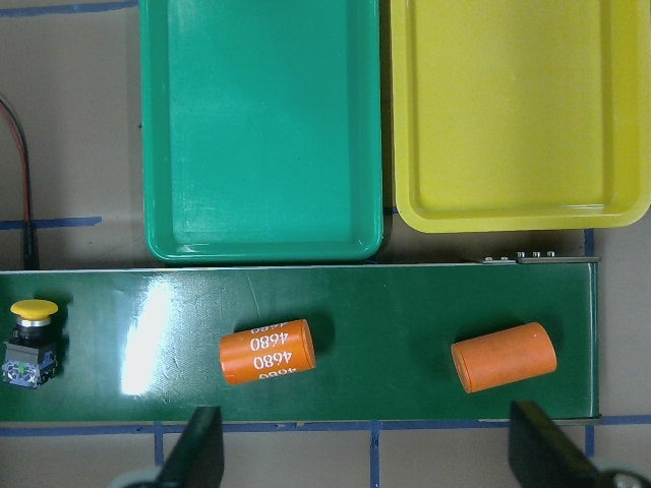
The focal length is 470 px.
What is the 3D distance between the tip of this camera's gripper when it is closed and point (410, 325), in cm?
30.3

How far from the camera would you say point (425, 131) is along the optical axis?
0.512m

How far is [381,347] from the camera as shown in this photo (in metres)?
0.456

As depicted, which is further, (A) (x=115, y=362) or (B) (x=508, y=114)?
(B) (x=508, y=114)

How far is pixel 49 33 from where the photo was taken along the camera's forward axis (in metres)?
0.524

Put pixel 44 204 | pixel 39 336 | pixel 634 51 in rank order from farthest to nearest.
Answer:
pixel 44 204 → pixel 634 51 → pixel 39 336

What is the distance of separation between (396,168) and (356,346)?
0.185 meters

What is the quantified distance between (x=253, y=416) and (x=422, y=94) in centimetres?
37.7

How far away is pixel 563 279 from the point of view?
450mm

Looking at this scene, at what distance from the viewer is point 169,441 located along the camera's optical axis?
0.535 meters

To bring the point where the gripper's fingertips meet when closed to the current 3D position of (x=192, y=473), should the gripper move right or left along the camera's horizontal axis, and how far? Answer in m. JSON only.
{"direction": "left", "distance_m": 0.044}

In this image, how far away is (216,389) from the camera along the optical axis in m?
0.463

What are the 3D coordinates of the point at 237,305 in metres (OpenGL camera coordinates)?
(-0.088, -0.060, -0.460)

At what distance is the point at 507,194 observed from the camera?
0.513 metres

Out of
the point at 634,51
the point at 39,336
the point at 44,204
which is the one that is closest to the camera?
the point at 39,336

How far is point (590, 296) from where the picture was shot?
0.450 m

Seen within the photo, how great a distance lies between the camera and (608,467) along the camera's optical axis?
1.713ft

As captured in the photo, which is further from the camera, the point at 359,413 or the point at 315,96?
the point at 315,96

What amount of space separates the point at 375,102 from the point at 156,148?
23.9 centimetres

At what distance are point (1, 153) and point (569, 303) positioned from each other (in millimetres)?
624

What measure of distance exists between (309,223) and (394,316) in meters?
0.141

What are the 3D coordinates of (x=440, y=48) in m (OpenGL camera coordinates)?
(0.122, 0.211, -0.509)

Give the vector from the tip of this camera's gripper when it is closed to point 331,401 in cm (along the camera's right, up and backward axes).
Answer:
(-0.8, -9.5, -29.8)

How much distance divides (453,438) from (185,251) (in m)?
0.359

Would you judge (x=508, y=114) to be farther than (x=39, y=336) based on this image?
Yes

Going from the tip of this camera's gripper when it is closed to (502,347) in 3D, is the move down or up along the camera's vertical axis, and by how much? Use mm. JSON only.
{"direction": "down", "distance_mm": 37}

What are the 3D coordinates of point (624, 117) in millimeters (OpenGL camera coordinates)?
(311, 133, -494)
